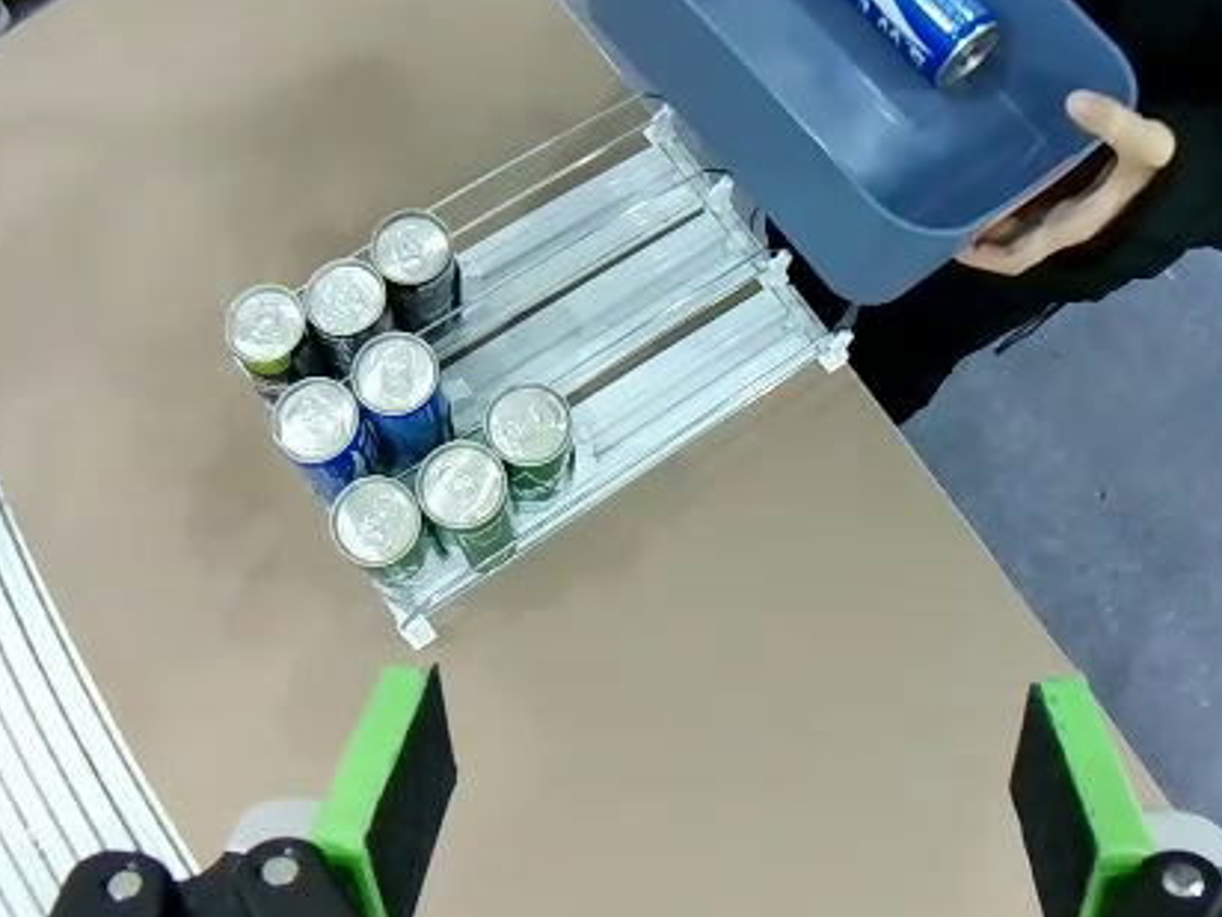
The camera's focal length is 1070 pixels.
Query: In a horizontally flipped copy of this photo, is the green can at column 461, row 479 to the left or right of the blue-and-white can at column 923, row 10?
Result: right
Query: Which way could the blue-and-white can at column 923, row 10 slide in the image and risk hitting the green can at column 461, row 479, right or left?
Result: left
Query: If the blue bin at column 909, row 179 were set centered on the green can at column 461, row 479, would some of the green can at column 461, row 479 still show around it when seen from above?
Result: no
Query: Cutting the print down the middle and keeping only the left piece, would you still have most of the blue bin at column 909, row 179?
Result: no
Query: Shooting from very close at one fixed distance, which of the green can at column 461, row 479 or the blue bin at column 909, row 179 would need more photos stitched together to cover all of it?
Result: the blue bin
